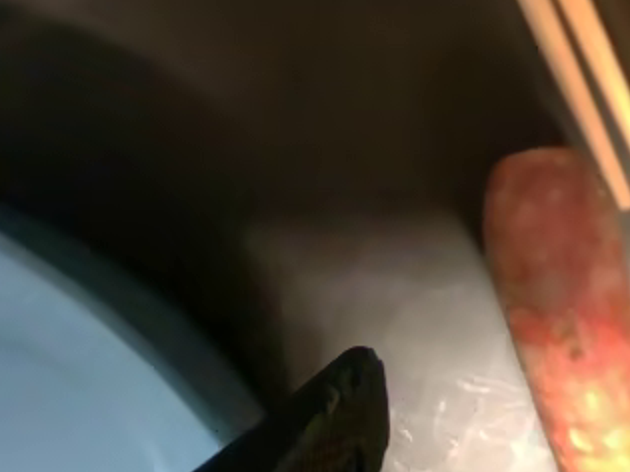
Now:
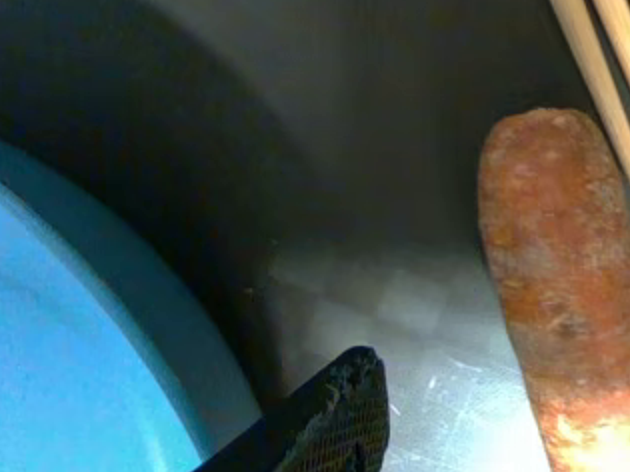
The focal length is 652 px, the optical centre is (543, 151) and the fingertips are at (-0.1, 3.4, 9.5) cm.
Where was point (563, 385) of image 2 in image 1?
[574, 401]
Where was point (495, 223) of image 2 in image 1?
[504, 257]
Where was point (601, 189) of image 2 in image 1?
[599, 221]
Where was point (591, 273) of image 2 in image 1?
[595, 299]
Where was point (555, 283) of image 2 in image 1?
[563, 310]
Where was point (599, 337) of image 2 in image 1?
[604, 355]
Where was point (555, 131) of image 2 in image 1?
[556, 170]
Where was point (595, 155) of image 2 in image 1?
[592, 190]
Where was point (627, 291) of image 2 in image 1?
[626, 312]
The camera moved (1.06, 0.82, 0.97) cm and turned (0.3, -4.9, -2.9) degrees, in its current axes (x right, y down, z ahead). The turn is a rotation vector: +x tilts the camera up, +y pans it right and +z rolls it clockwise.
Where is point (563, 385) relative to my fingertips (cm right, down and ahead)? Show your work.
Same point in image 1: (574, 401)
Lens distortion: small
Corrected for the turn = (574, 401) rotated by (-0.3, 4.9, 2.9) degrees = (617, 409)
Disparity in x = 617 − 563 = 54 px
Pixels from centre = 617 − 543 = 74 px
Depth = (focal length × move right − pixels from centre × move ahead) ÷ disparity = (652 × 1.06 − 74 × 0.97) ÷ 54 = (691.12 − 71.78) ÷ 54 = 619.34 ÷ 54 = 11.5 cm
Right of the camera = (x − centre x) × depth ÷ focal length = (563 − 543) × 11.5 ÷ 652 = 0.4 cm
Down from the camera = (y − centre y) × depth ÷ focal length = (385 − 151) × 11.5 ÷ 652 = 4.1 cm
Offset = (right, down, depth) − fingertips = (0.4, 4.1, 11.5) − (-0.1, 3.4, 9.5) = (0.5, 0.7, 2.0) cm
Would the fingertips close on that exact spot? maybe
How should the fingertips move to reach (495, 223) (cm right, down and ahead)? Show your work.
Same point in image 1: (504, 257)
Lens distortion: small
Corrected for the turn = (504, 257) rotated by (-0.3, 4.9, 2.9) degrees = (554, 260)
Disparity in x = 554 − 495 = 59 px
Pixels from centre = 554 − 543 = 11 px
Depth = (focal length × move right − pixels from centre × move ahead) ÷ disparity = (652 × 1.06 − 11 × 0.97) ÷ 59 = (691.12 − 10.67) ÷ 59 = 680.45 ÷ 59 = 11.5 cm
Right of the camera = (x − centre x) × depth ÷ focal length = (495 − 543) × 11.5 ÷ 652 = -0.8 cm
Down from the camera = (y − centre y) × depth ÷ focal length = (223 − 151) × 11.5 ÷ 652 = 1.3 cm
Offset = (right, down, depth) − fingertips = (-0.8, 1.3, 11.5) − (-0.1, 3.4, 9.5) = (-0.7, -2.1, 2.0) cm
Would the fingertips close on that exact spot? no
